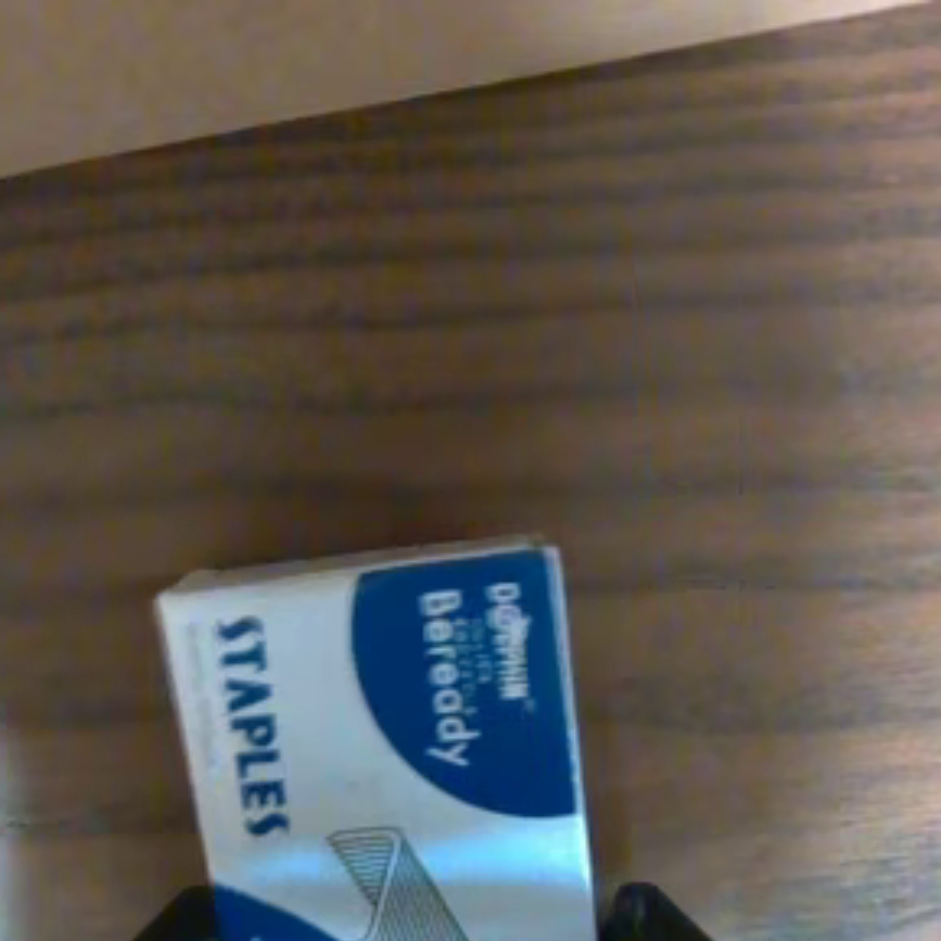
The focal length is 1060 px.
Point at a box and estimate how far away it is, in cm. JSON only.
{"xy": [369, 669], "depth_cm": 7.8}
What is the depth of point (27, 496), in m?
0.09
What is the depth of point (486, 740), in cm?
7.9
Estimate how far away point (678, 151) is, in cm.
9.1
